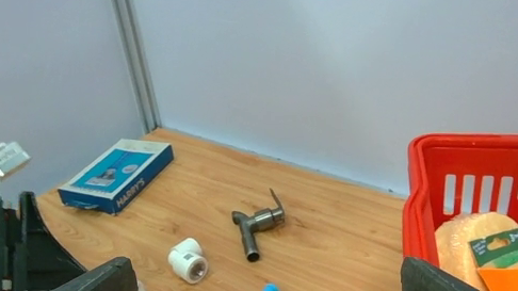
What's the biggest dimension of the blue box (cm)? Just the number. 19.7
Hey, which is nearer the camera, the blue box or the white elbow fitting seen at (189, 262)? white elbow fitting
